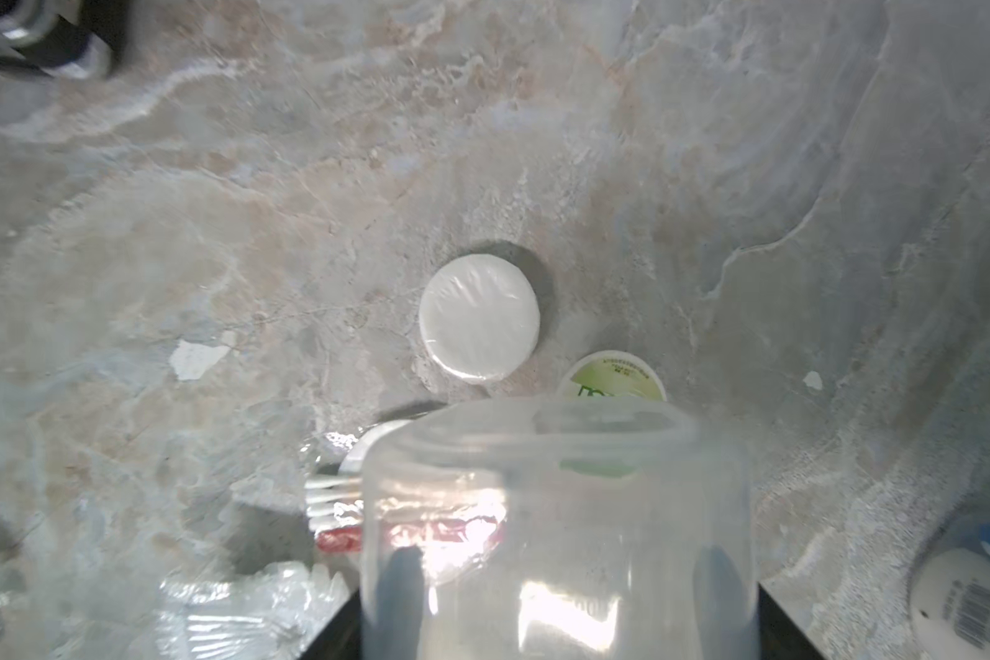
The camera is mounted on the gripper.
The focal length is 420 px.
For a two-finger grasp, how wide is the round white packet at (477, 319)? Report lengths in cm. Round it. Roughly 5 centimetres
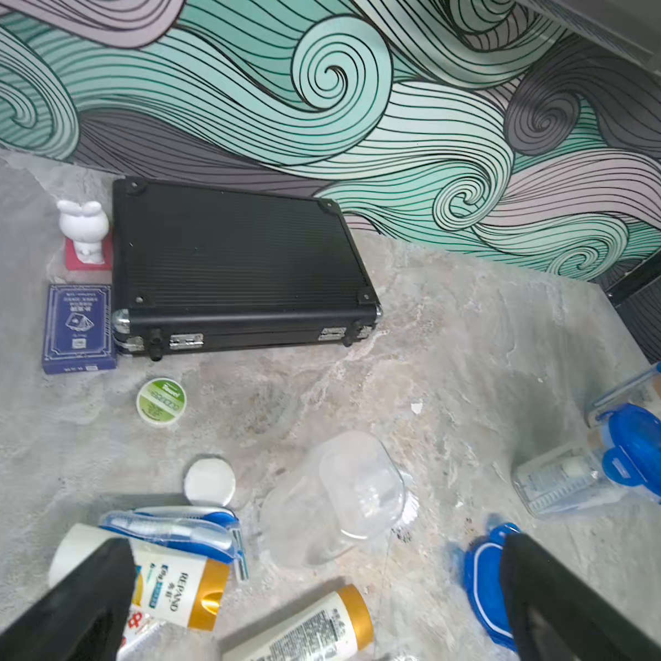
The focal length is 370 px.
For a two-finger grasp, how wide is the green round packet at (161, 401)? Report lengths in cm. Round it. Roughly 5 centimetres
